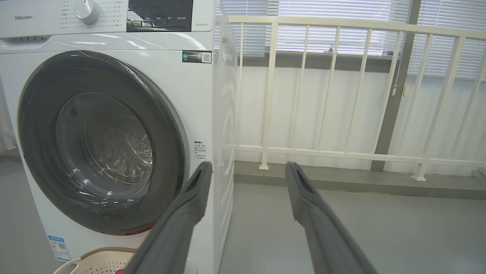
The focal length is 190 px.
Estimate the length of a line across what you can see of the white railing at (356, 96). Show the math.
Actual span ≈ 92.1 cm
Opposite edges: (353, 158), (362, 20)
Span in the image = √((362 − 353)² + (158 − 20)²) = 138 px
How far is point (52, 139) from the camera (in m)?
0.514
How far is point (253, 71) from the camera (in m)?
1.345
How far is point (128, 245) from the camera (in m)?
0.596
